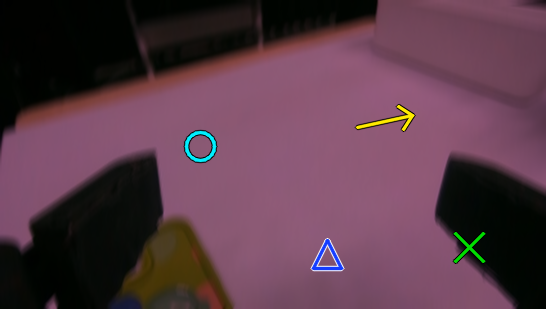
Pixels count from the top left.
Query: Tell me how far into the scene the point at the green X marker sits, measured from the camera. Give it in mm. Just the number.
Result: 78
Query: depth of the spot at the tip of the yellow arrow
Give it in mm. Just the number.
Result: 354
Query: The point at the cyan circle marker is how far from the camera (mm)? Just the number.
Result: 318
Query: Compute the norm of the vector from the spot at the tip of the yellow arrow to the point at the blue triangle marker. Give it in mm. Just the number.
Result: 233
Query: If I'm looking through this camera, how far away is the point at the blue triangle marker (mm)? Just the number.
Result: 213
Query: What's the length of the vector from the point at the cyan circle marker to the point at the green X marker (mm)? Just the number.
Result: 279
